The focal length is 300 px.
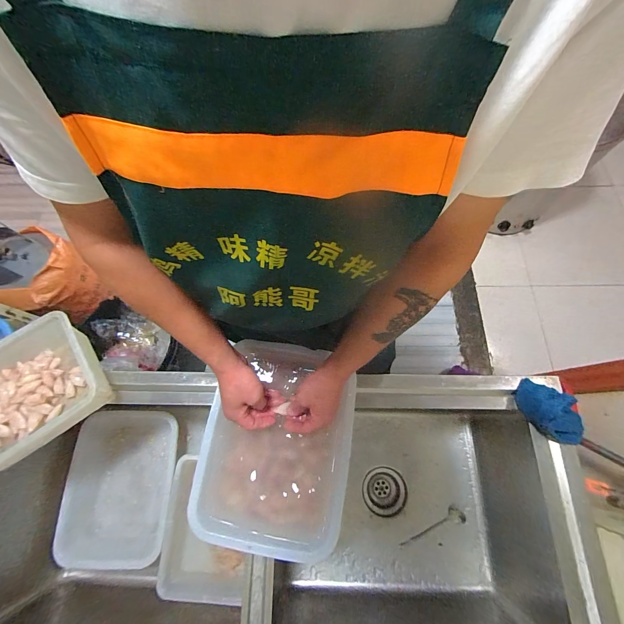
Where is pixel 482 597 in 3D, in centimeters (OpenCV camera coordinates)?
(39.7, 66.7, 69.5)

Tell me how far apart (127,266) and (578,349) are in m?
1.967

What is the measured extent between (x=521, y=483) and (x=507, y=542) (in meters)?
0.157

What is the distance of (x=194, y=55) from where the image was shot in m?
0.160

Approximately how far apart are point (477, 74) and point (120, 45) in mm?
194

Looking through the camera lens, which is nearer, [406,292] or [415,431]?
[406,292]

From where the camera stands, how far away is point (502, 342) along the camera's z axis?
139.9cm

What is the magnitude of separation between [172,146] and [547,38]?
0.223 meters

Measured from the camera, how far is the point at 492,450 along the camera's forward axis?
2.367 ft

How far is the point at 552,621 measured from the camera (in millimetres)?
529

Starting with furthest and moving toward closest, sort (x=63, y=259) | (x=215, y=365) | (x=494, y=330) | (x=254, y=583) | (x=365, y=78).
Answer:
1. (x=494, y=330)
2. (x=63, y=259)
3. (x=254, y=583)
4. (x=215, y=365)
5. (x=365, y=78)

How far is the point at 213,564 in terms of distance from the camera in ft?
2.286

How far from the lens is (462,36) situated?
15.6 cm

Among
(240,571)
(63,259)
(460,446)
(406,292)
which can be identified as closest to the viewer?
(406,292)

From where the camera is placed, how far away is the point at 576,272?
1663 mm

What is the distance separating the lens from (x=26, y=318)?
2.872 ft

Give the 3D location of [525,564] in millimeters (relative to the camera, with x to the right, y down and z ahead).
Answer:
(436, 517, 610)

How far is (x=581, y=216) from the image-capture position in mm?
1768

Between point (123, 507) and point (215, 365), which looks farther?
point (123, 507)

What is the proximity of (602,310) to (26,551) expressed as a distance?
93.18 inches

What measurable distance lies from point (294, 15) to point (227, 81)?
0.157 feet

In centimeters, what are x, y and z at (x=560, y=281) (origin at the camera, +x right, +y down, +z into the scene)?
(141.0, -17.6, 169.2)

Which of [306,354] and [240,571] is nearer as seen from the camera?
[306,354]
